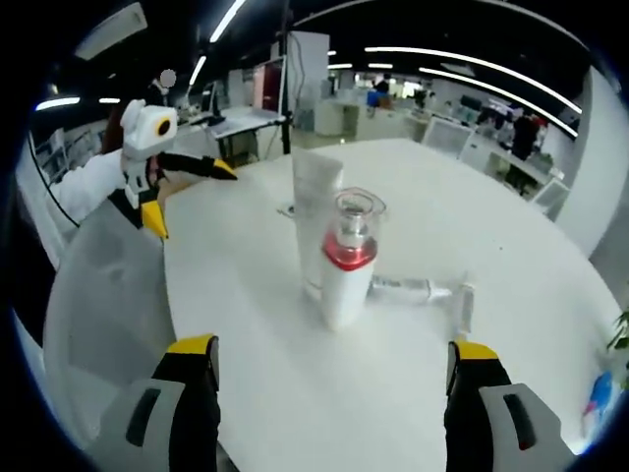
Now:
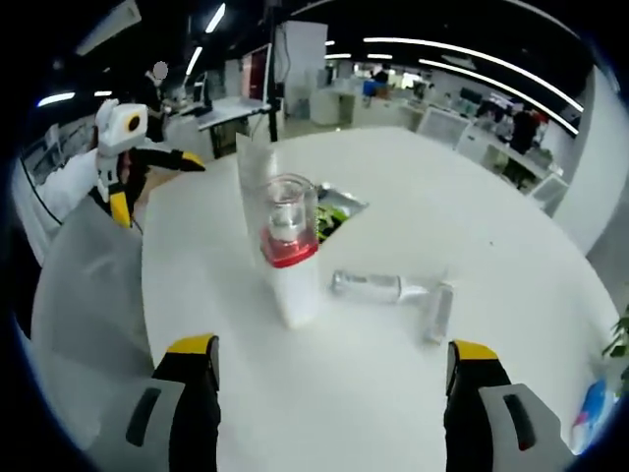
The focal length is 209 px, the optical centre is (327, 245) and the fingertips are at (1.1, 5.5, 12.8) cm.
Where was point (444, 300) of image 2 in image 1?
[467, 301]
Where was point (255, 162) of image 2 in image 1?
[316, 173]
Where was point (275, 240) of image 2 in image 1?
[342, 246]
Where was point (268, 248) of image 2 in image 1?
[335, 253]
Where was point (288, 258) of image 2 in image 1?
[353, 263]
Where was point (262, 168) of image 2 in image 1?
[329, 179]
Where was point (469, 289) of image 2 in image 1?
[485, 292]
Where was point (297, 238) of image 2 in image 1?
[361, 246]
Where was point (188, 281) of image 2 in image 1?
[219, 287]
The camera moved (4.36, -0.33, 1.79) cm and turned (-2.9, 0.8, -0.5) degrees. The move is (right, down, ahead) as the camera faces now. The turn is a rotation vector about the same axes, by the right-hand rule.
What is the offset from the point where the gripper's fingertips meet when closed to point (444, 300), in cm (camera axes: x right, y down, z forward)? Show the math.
Match in image 1: (467, 301)
Lens distortion: too large to triangulate
Depth by eye ≈ 22.2 cm
Right of the camera ≈ 14.5 cm
Down from the camera ≈ 6.8 cm
From the fingertips = (right, down, depth) − fingertips = (14.5, 6.8, 22.2) − (1.1, 5.5, 12.8) = (13.4, 1.3, 9.4) cm
Between the fingers? no
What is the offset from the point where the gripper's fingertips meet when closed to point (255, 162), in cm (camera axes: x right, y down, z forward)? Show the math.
Match in image 1: (316, 173)
Lens distortion: too large to triangulate
Depth by eye ≈ 14.0 cm
Right of the camera ≈ -5.4 cm
Down from the camera ≈ -6.2 cm
From the fingertips = (right, down, depth) − fingertips = (-5.4, -6.2, 14.0) − (1.1, 5.5, 12.8) = (-6.5, -11.7, 1.2) cm
Between the fingers? no
